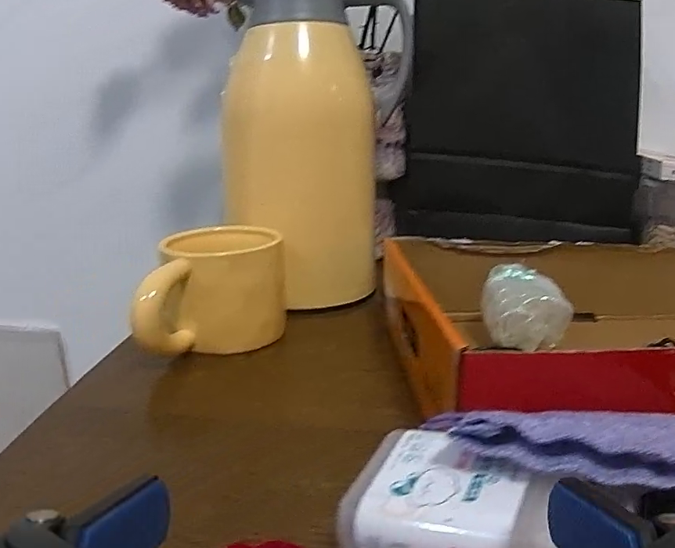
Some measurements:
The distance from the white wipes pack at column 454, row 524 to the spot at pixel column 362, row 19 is 58.4 cm.
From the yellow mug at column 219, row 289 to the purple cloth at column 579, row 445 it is 28.4 cm.
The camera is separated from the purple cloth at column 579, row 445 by 17.3 cm.
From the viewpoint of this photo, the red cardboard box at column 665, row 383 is 25.0 cm away.
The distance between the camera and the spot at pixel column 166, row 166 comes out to 78.6 cm.
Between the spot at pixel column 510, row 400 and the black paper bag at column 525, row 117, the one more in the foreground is the spot at pixel column 510, row 400.
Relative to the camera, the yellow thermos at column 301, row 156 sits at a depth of 47.3 cm.
